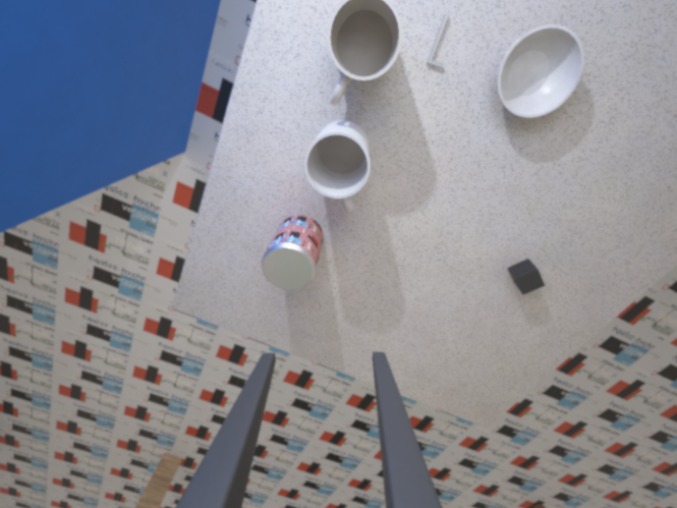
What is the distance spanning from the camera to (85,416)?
82.49 inches

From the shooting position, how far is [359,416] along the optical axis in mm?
1927

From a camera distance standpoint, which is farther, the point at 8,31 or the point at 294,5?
the point at 8,31

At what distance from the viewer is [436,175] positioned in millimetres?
485

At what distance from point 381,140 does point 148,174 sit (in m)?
1.176

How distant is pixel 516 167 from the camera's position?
1.546 feet

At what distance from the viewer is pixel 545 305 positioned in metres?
0.578

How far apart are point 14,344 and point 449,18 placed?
2.481 metres

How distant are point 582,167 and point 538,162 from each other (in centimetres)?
6.4

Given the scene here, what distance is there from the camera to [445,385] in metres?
0.688

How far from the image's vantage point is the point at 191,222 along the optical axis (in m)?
1.401

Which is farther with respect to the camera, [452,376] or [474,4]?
[452,376]

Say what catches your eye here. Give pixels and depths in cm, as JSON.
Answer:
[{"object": "mug", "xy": [339, 162], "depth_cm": 48.2}, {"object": "can", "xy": [293, 252], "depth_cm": 43.6}, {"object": "cube", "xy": [525, 276], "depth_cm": 51.3}, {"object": "hex key", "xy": [436, 44], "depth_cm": 40.5}, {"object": "bowl", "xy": [541, 70], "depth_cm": 41.1}]

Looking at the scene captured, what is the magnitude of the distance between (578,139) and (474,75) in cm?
17.2

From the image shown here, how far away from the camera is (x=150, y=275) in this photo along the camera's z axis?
5.066ft

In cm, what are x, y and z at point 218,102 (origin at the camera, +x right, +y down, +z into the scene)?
(-41.6, -52.6, 117.3)

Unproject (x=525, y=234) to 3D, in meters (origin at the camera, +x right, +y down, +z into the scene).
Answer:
(0.296, -0.030, 0.518)

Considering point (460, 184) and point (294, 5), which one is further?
point (460, 184)
